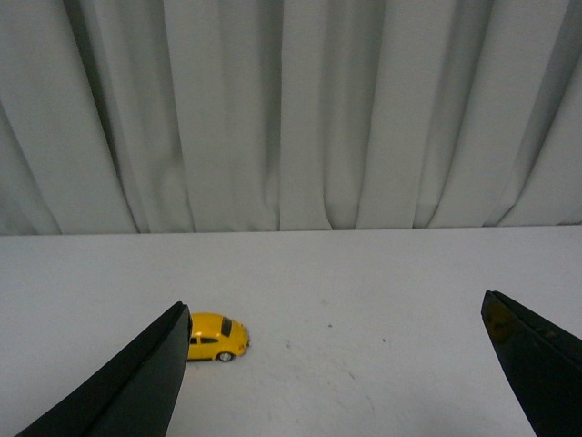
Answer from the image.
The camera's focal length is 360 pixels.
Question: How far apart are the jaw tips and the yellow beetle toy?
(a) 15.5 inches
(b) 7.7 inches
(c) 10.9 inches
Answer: (c)

